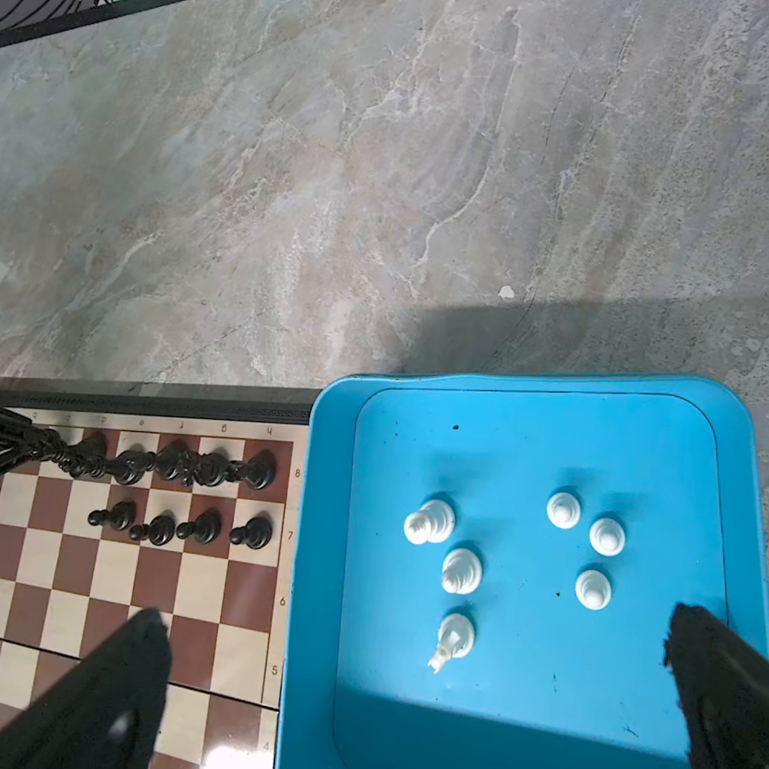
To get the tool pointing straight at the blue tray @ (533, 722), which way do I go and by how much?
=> 0.056 m right; 0.163 m down.
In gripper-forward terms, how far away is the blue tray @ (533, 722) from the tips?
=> Roughly 0.074 m.
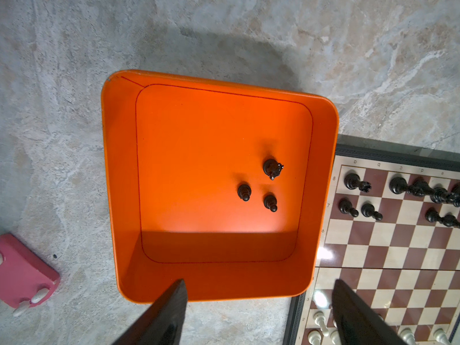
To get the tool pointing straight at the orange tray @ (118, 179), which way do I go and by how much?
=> 0.115 m left; 0.014 m up.
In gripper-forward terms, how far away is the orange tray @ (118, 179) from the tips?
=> Roughly 0.084 m.
